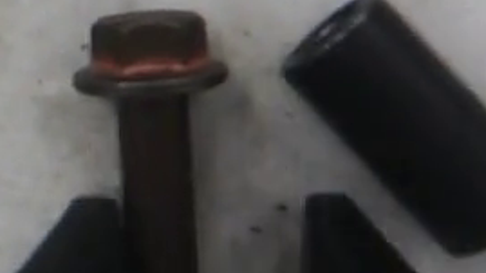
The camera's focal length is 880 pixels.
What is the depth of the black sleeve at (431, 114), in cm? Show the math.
Actual size ≈ 1.6 cm
Endpoints: (372, 171), (464, 84)
Apparent size = √((464 − 372)² + (171 − 84)²) = 127 px
Depth = focal length × actual size / apparent size = 880 × 1.6 / 127 = 11.1 cm
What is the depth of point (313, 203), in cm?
11.3
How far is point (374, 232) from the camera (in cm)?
10.1
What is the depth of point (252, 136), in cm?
12.6
